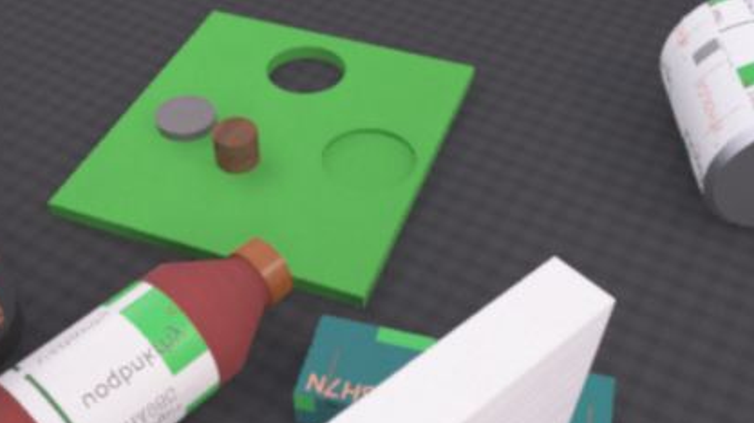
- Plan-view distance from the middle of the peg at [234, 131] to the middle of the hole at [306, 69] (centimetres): 9.0cm
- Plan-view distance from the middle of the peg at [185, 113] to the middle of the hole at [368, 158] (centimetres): 10.8cm
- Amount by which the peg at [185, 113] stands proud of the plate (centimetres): 0.6cm
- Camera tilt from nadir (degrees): 45 degrees
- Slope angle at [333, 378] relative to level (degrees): 0 degrees
